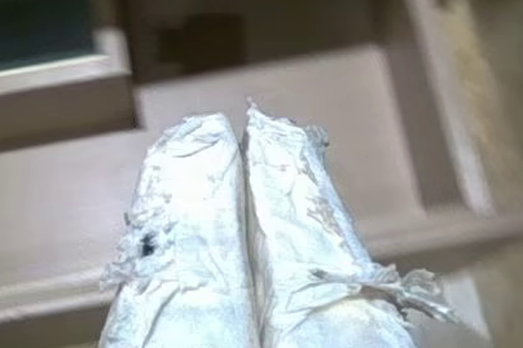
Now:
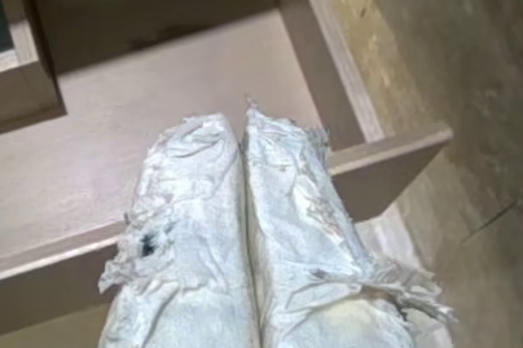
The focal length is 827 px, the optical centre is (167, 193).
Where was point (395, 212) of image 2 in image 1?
[468, 276]
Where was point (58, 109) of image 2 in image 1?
[134, 122]
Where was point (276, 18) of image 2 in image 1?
[375, 55]
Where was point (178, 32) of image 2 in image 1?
[269, 57]
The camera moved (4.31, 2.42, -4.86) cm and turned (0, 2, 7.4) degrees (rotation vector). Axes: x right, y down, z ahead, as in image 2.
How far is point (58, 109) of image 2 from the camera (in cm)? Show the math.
Match in image 1: (134, 122)
Lens distortion: small
Without the rotation = (134, 122) rotated by (0, -2, -7.4) degrees = (96, 129)
Shift in x = 96 − 58 = 38 px
Pixels from centre = 96 − 167 = -71 px
Depth = (focal length × move right − pixels from centre × move ahead) ÷ shift = (827 × 4.31 − (-71) × (-4.86)) ÷ 38 = (3564.37 − 345.06) ÷ 38 = 3219.31 ÷ 38 = 84.7 cm
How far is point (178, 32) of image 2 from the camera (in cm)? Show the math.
Match in image 1: (269, 57)
Lens distortion: small
Without the rotation = (269, 57) rotated by (0, -2, -7.4) degrees = (222, 47)
Shift in x = 222 − 178 = 44 px
Pixels from centre = 222 − 167 = 55 px
Depth = (focal length × move right − pixels from centre × move ahead) ÷ shift = (827 × 4.31 − 55 × (-4.86)) ÷ 44 = (3564.37 − (-267.3)) ÷ 44 = 3831.67 ÷ 44 = 87.1 cm
